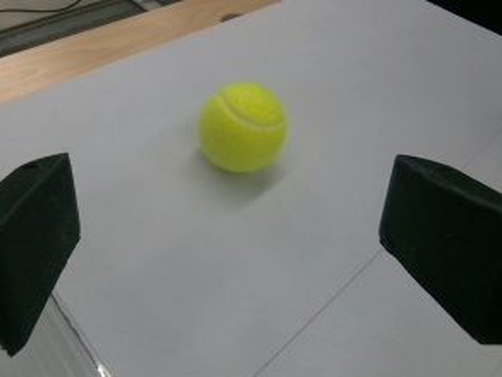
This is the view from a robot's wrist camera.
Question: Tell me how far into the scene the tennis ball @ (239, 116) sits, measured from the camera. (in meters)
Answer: 0.25

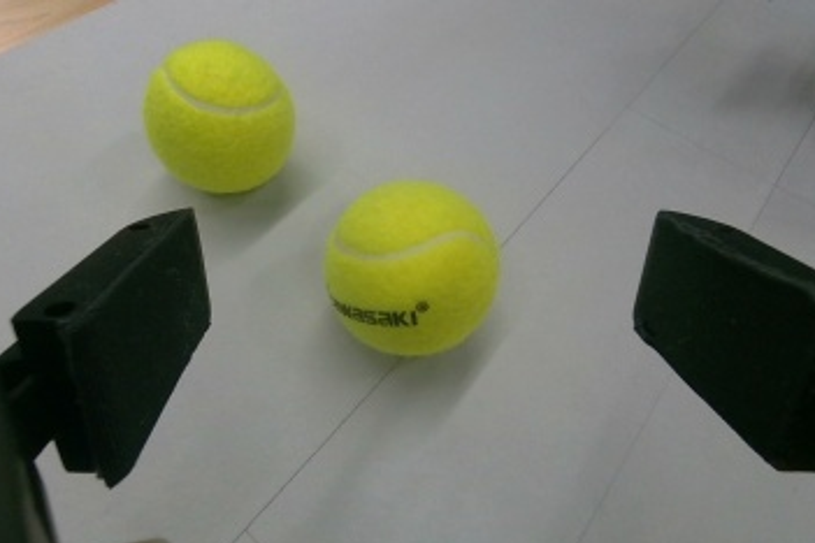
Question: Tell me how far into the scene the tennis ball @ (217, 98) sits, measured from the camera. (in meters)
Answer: 0.20

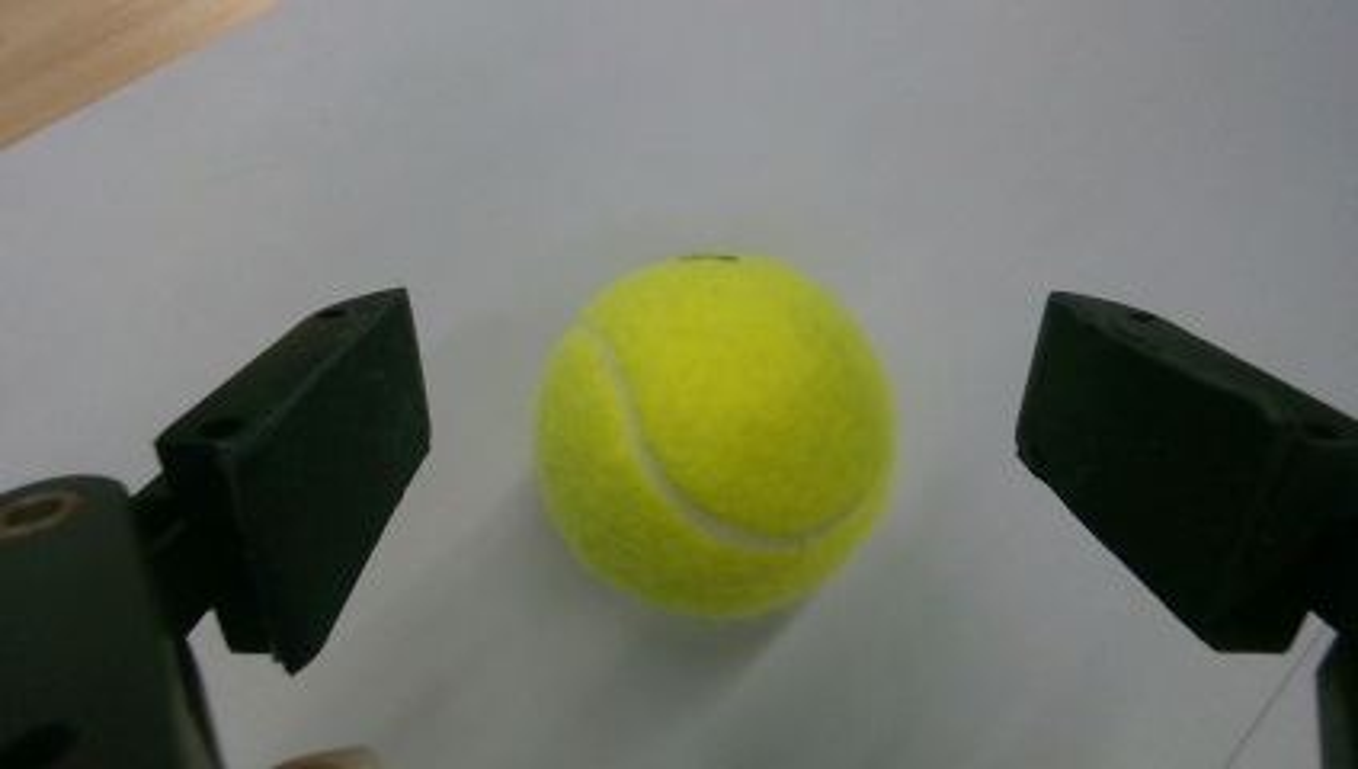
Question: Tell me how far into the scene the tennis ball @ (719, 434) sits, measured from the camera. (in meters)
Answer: 0.10

